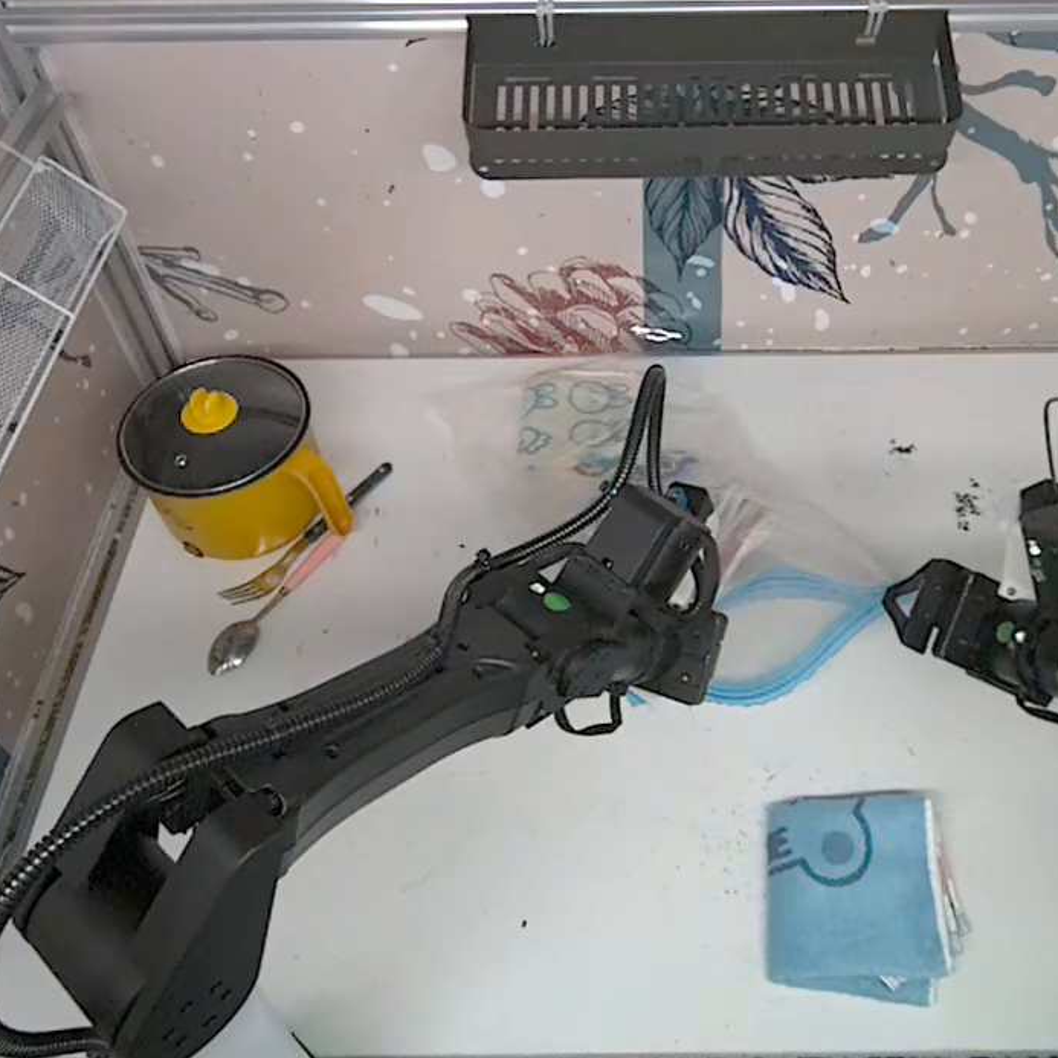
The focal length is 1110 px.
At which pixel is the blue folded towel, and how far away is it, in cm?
(866, 898), 84.1 cm
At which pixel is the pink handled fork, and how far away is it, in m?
(246, 620), 1.013 m
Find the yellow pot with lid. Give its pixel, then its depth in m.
(228, 461), 0.983 m
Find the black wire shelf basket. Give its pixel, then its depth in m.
(554, 95), 0.956 m
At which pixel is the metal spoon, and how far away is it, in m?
(234, 645), 1.009 m
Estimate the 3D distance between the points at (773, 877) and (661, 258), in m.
0.633
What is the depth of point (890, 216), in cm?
114.9
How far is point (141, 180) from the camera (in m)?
1.088
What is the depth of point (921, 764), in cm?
92.9
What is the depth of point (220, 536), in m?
1.050
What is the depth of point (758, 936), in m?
0.835
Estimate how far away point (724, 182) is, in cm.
112.2
